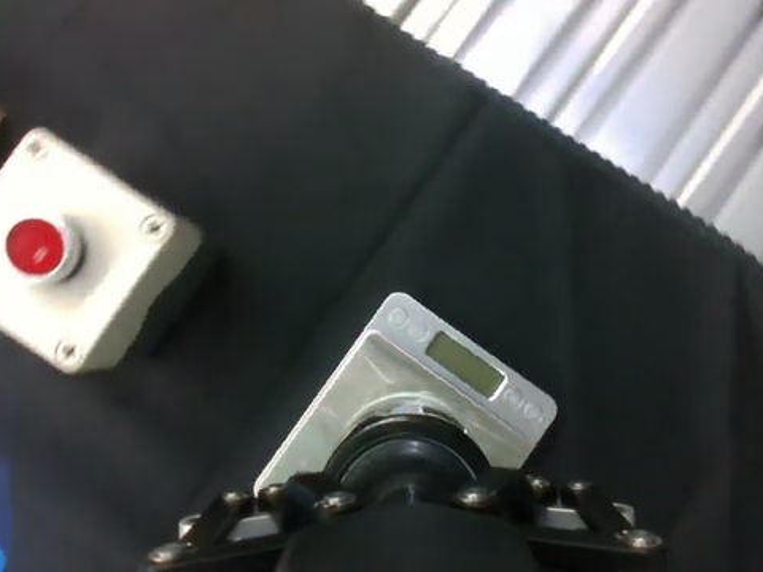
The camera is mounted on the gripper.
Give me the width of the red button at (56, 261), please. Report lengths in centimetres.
2.3 cm

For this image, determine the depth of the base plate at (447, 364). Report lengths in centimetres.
37.1 cm

